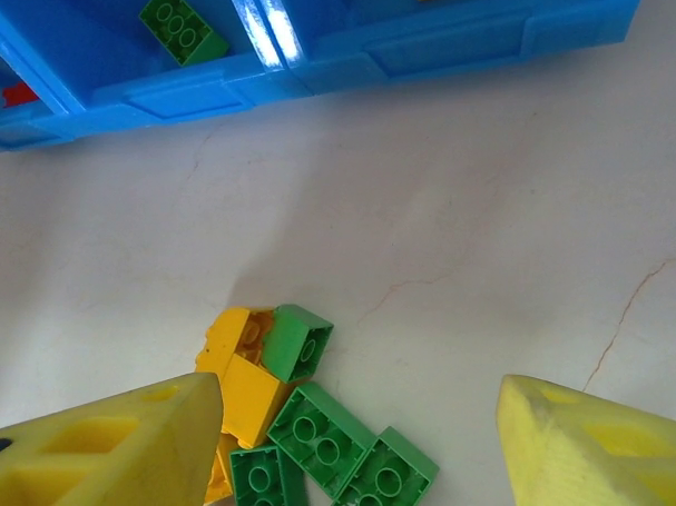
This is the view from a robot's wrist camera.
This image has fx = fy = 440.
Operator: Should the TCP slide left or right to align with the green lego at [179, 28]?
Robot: left
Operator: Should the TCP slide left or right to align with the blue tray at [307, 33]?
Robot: left
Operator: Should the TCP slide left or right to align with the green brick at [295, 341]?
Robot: left
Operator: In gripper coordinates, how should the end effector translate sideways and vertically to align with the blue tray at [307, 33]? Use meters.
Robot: left 0.025 meters, then up 0.066 meters
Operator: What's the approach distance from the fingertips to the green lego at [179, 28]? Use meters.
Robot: ~0.259 meters
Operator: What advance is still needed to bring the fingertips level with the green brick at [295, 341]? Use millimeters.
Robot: ~108 millimeters
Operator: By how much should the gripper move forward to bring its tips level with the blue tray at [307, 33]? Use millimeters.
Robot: ~164 millimeters
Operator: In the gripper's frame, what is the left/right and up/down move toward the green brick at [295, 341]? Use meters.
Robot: left 0.032 meters, then down 0.076 meters
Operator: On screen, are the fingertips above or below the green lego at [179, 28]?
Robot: below
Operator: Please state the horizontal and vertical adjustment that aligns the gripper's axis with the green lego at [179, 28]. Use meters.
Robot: left 0.123 meters, then up 0.068 meters
